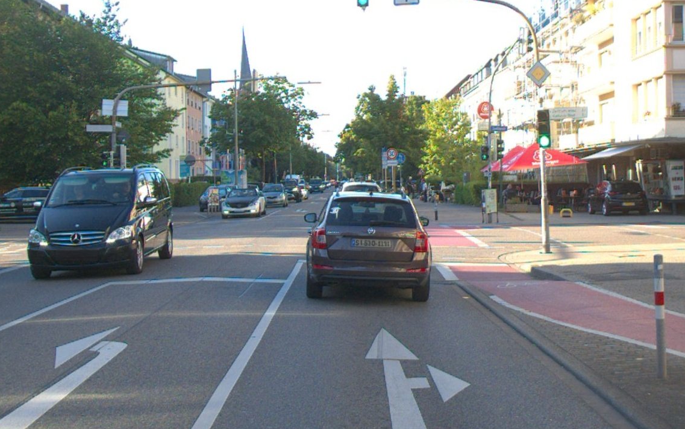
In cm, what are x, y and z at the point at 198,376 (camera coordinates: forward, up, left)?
(796, -124, 116)

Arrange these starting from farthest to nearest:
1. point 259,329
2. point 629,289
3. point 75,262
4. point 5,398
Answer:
point 75,262 > point 629,289 > point 259,329 > point 5,398

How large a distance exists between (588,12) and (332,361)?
46527mm

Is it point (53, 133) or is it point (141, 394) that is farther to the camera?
point (53, 133)

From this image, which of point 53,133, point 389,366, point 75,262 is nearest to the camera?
point 389,366

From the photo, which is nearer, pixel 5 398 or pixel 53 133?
pixel 5 398

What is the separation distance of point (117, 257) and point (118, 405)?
10604mm

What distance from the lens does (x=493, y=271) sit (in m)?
18.4

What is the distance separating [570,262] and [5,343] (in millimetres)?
11503

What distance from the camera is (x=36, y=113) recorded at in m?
44.2

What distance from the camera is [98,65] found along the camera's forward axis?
4611 cm

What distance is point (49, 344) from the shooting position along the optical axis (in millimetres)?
9685

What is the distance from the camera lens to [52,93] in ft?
153

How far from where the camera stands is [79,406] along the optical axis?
22.4 feet

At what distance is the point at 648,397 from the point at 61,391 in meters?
4.28

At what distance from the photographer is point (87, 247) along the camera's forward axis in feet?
56.0

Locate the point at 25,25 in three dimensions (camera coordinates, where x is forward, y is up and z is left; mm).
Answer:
(46936, 8624, 15148)

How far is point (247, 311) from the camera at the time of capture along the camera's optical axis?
12013 millimetres

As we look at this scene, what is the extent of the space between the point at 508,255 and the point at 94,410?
1573cm

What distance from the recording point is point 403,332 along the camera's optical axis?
34.2 feet

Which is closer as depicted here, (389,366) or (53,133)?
(389,366)

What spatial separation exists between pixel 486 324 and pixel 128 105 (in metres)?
31.0

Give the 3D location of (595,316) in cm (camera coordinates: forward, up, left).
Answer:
(1125, -113, -295)
